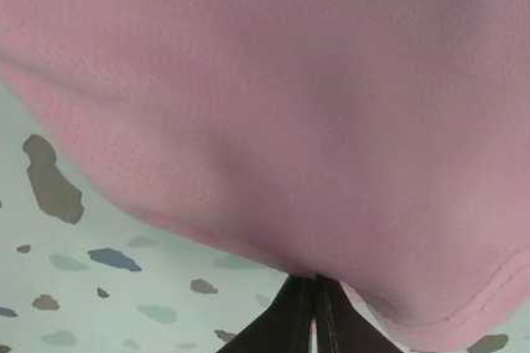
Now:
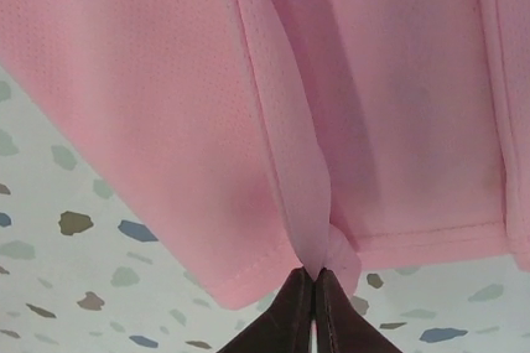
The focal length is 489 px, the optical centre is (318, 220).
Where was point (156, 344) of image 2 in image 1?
out of view
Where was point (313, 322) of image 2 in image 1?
on the gripper
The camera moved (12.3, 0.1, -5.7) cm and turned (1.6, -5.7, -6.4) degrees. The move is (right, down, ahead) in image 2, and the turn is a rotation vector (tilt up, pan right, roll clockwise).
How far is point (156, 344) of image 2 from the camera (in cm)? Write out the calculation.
In image 1: out of view, so can't triangulate
Depth by eye ≈ 26.4 cm
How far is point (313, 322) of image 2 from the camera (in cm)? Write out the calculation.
In image 1: it moves with the camera, so can't triangulate
Depth by eye ≈ 10.5 cm
